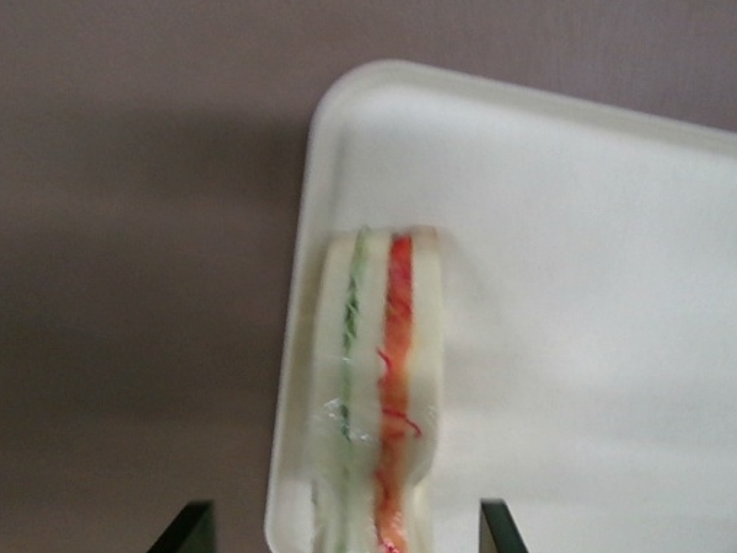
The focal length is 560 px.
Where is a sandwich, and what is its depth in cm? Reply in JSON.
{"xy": [376, 427], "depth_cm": 19.8}
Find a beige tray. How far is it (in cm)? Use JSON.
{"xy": [639, 325], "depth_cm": 26.1}
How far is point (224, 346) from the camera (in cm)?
27.1
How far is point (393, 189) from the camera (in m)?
0.244
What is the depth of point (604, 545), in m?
0.298
